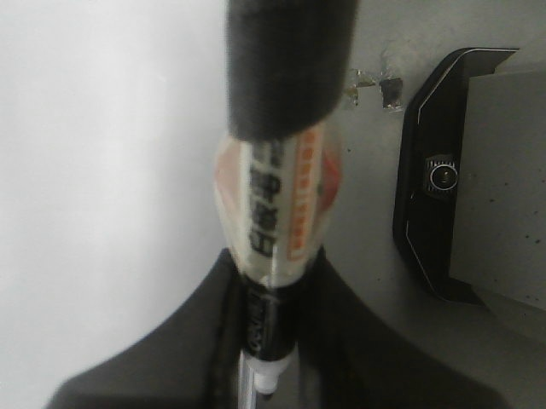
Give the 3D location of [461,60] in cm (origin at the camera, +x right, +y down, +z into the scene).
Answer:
(38.0, -25.3, 85.6)

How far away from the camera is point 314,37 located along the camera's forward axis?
0.072m

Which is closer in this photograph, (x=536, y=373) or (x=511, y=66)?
(x=511, y=66)

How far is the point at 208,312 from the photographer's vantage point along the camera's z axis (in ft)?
0.278

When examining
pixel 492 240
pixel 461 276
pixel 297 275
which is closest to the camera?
pixel 297 275

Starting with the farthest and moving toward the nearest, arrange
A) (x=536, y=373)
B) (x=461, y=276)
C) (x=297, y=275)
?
(x=536, y=373)
(x=461, y=276)
(x=297, y=275)

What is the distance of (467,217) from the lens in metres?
0.756

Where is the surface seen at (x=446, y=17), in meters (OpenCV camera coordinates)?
(0.394, -0.383, 0.961)

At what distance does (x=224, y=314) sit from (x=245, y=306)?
0.062 ft

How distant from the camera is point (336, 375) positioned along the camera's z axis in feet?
0.242

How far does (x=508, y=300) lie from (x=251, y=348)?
2.245 feet

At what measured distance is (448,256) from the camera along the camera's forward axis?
2.766ft

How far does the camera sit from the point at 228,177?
0.093 m

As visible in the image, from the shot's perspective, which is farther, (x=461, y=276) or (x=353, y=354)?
(x=461, y=276)

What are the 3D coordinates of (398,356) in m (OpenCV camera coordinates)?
(0.021, 0.029, 0.072)

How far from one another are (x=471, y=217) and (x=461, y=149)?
5.70 inches

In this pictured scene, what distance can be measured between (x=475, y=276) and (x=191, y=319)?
73.6cm

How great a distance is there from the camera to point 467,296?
0.858 meters

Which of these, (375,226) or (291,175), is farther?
(375,226)

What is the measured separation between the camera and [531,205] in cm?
58.7

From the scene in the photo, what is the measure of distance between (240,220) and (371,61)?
3.210ft

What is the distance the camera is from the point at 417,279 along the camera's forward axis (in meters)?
0.989

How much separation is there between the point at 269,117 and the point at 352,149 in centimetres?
95.5
